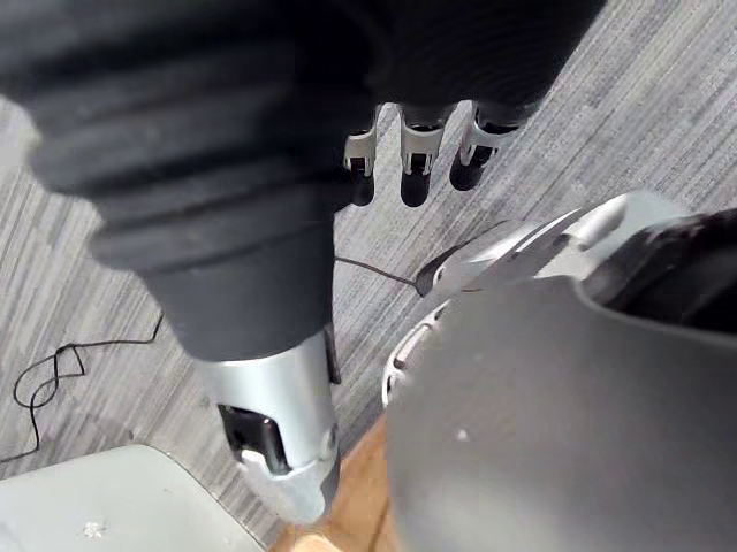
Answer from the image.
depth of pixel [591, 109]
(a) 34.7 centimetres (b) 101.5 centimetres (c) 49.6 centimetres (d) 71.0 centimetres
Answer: c
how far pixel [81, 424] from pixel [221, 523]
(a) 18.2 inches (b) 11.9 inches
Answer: a
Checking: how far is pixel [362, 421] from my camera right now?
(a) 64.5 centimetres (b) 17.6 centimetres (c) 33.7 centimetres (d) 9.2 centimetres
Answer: a
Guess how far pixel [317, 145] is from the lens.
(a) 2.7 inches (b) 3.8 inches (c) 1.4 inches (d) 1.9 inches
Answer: d
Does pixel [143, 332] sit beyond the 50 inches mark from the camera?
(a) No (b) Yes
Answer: a
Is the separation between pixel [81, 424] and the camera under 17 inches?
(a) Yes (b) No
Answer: b
